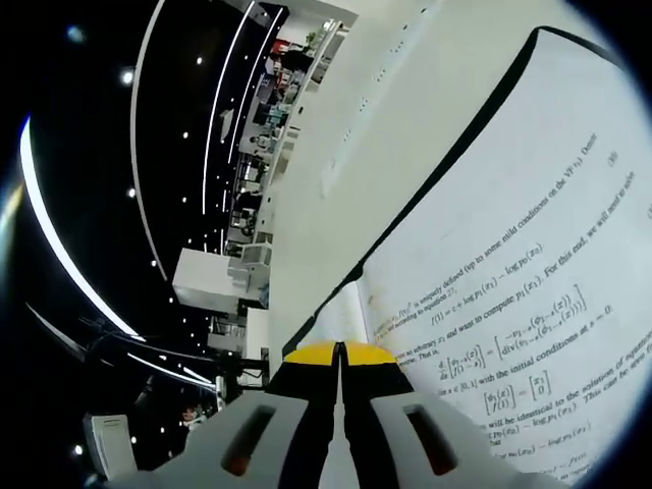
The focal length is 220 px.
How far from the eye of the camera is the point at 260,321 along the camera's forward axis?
1818 mm

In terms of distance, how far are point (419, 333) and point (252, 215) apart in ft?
16.947

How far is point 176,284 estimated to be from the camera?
3.455 metres

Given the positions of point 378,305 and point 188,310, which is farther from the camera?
point 188,310

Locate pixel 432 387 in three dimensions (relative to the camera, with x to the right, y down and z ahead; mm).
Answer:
(36, 52, 62)

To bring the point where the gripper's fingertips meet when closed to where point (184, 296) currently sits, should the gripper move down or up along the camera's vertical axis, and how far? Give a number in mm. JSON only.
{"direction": "down", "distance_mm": 969}

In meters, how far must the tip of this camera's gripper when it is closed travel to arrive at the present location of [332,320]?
0.040

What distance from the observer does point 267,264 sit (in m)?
3.214

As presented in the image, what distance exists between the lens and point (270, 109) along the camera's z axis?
4.430 meters

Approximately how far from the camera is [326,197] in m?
0.263

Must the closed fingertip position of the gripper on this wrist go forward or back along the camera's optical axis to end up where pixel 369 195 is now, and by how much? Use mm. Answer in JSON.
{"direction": "forward", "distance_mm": 38}

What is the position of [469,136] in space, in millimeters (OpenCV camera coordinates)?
(63, -53, 76)

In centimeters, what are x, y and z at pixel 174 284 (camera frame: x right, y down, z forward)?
(-325.5, 72.5, 344.1)

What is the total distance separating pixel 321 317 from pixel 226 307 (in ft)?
15.071

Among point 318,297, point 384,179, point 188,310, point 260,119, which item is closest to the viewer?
point 384,179

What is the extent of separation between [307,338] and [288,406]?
191mm

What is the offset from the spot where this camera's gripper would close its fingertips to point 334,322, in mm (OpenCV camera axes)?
(-4, -5, 34)

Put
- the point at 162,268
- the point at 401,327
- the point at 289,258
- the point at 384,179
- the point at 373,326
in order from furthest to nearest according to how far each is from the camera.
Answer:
the point at 162,268, the point at 289,258, the point at 384,179, the point at 373,326, the point at 401,327

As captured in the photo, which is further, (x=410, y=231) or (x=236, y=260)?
(x=236, y=260)

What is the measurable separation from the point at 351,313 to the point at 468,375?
86 millimetres

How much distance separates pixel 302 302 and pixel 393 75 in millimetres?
288

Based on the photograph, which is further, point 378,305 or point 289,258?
point 289,258

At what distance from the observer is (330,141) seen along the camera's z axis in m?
0.300

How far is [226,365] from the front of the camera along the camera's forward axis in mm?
452

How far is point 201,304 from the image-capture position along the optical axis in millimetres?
3922

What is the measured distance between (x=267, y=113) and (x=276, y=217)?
5215 millimetres

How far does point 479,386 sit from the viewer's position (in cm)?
4.6
